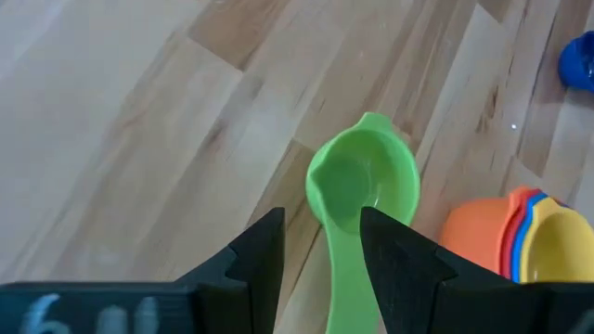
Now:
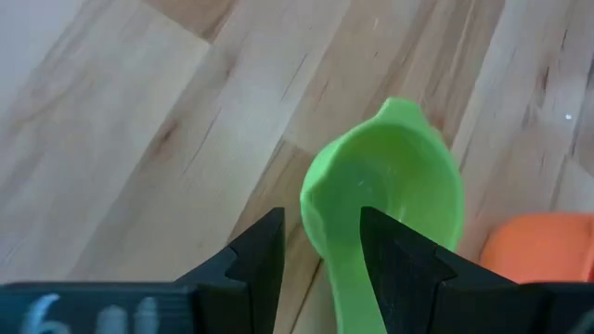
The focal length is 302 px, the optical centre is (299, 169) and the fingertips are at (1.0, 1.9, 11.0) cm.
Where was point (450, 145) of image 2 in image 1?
[418, 145]
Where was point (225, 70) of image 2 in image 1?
[253, 91]
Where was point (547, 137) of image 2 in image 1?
[496, 141]
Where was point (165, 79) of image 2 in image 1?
[213, 98]
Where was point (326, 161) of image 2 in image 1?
[322, 156]
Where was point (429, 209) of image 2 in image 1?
[396, 191]
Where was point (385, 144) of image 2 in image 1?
[365, 144]
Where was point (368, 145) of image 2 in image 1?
[352, 144]
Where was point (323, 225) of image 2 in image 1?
[322, 200]
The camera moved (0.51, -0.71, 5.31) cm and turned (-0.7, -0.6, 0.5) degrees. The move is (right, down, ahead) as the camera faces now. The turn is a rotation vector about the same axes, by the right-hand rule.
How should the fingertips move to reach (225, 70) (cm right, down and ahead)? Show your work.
Match in image 1: (253, 91)
Lens distortion: small
With the camera's turn undone = (253, 91) rotated by (0.7, 0.6, -0.5) degrees = (255, 88)
Disparity in x = 255 − 225 = 30 px
Pixels from centre = 255 − 299 = -44 px
Depth = (focal length × move right − pixels from centre × move ahead) ÷ disparity = (302 × 0.51 − (-44) × 5.31) ÷ 30 = (154.02 − (-233.64)) ÷ 30 = 387.66 ÷ 30 = 12.9 cm
Right of the camera = (x − centre x) × depth ÷ focal length = (225 − 299) × 12.9 ÷ 302 = -3.2 cm
Down from the camera = (y − centre y) × depth ÷ focal length = (70 − 169) × 12.9 ÷ 302 = -4.2 cm
From the fingertips = (right, down, depth) − fingertips = (-3.2, -4.2, 12.9) − (1.0, 1.9, 11.0) = (-4.2, -6.1, 1.9) cm
Between the fingers? no
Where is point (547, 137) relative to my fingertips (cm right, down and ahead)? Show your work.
Match in image 1: (496, 141)
Lens distortion: small
With the camera's turn undone = (496, 141) rotated by (0.7, 0.6, -0.5) degrees = (501, 135)
Disparity in x = 501 − 547 = -46 px
Pixels from centre = 501 − 299 = 202 px
Depth = (focal length × move right − pixels from centre × move ahead) ÷ disparity = (302 × 0.51 − 202 × 5.31) ÷ (-46) = (154.02 − 1072.62) ÷ (-46) = -918.6 ÷ (-46) = 20.0 cm
Right of the camera ≈ 16.7 cm
Down from the camera ≈ -2.1 cm
From the fingertips = (right, down, depth) − fingertips = (16.7, -2.1, 20.0) − (1.0, 1.9, 11.0) = (15.7, -4.0, 9.0) cm
Between the fingers? no
